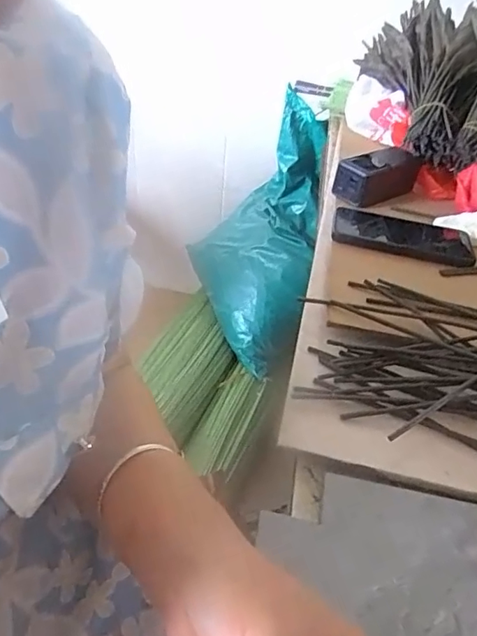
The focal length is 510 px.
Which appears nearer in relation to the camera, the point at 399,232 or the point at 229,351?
the point at 399,232

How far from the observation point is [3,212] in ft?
0.77

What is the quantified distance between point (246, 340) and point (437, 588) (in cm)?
89.8

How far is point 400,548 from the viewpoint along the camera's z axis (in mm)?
339

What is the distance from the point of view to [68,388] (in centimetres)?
26.6

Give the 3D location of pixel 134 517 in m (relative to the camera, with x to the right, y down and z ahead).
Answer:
(-0.057, 0.110, 0.281)

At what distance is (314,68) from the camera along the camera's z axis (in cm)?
132.5

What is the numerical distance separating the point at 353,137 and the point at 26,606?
2.834ft

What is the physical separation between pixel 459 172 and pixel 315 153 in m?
0.44

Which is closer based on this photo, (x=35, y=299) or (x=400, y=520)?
(x=35, y=299)

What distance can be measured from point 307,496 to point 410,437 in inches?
3.77

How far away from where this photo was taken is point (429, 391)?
0.44 meters

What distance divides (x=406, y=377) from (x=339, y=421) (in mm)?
86

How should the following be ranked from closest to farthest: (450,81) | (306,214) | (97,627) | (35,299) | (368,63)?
1. (35,299)
2. (97,627)
3. (450,81)
4. (368,63)
5. (306,214)

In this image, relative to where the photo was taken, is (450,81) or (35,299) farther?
(450,81)

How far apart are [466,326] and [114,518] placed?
0.34 m

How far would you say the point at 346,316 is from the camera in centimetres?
46.6

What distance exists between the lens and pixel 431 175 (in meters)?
0.72

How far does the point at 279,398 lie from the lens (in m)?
1.14

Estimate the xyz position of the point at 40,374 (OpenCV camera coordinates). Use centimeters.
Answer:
(-9.8, 2.8, 25.3)

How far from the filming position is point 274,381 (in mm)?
1161

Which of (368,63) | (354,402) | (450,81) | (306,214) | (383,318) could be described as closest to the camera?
(354,402)

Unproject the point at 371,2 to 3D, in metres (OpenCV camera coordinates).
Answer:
(0.316, -0.747, 1.211)
